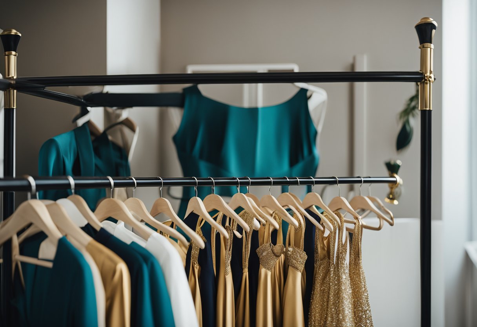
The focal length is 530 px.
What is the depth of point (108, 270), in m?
1.125
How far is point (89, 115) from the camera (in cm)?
198.6
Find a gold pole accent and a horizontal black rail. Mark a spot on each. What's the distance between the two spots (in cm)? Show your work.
Gold pole accent: at (426, 70), depth ≈ 139.1 cm
Horizontal black rail: at (214, 79), depth ≈ 139.2 cm
Difference across the image ≈ 55.5 cm
Depth difference = 139.2 - 139.1 = 0.1 cm
Distance = √(difference across the image² + depth difference²) = √(55.5² + 0.1²) = 55.5 cm
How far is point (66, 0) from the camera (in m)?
2.050
